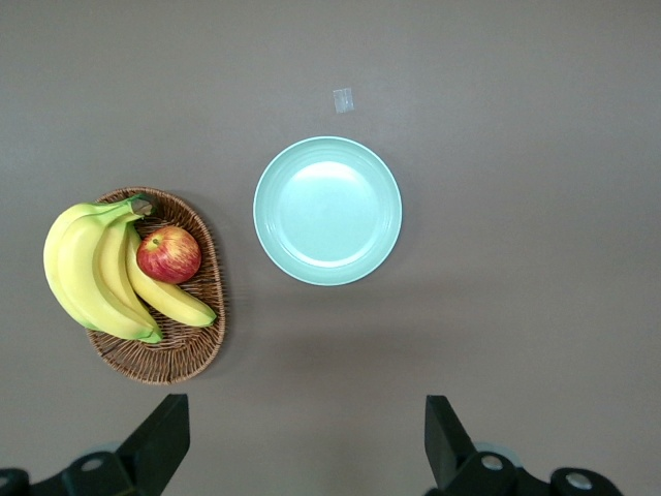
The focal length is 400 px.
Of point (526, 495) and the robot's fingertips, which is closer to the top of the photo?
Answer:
The robot's fingertips are closer to the top edge than point (526, 495).
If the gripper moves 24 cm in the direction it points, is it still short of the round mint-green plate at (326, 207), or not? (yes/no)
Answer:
Yes.
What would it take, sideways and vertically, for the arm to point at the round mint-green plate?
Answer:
Approximately 0.0 cm to the right and 9.0 cm up.
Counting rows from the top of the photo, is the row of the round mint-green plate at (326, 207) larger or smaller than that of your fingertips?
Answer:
The row number is smaller for the round mint-green plate at (326, 207).
